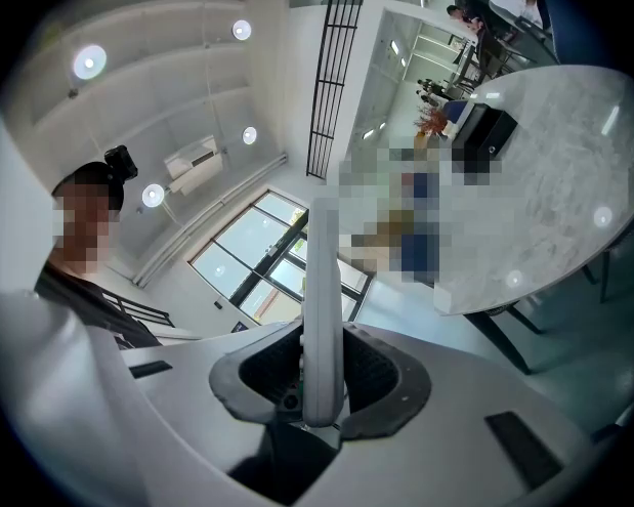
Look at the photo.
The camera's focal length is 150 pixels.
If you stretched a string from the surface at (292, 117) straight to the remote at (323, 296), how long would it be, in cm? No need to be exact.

about 527 cm

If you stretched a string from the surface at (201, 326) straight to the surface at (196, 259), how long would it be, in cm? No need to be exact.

about 180 cm

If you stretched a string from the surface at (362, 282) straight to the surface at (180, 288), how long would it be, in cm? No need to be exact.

about 434 cm

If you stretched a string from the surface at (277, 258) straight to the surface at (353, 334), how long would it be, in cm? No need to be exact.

about 386 cm

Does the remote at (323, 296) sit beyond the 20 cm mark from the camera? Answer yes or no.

no

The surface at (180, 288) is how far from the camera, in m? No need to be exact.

about 2.87 m

